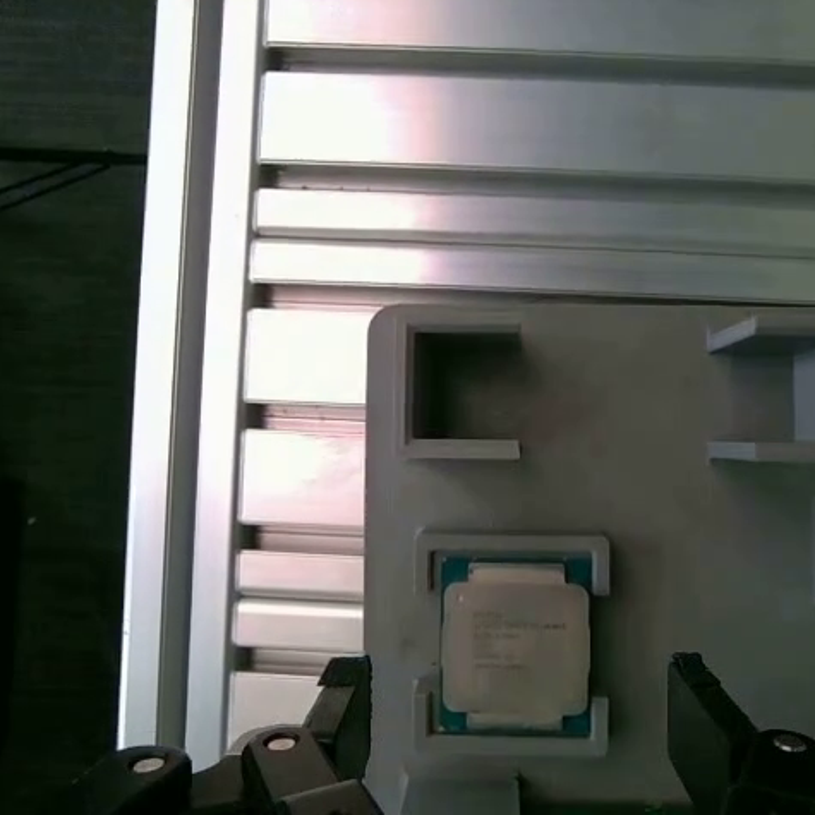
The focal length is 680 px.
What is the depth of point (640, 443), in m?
0.214
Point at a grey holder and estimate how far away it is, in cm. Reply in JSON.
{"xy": [807, 369], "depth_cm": 20.5}
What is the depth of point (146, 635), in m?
0.223
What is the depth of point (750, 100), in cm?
22.3
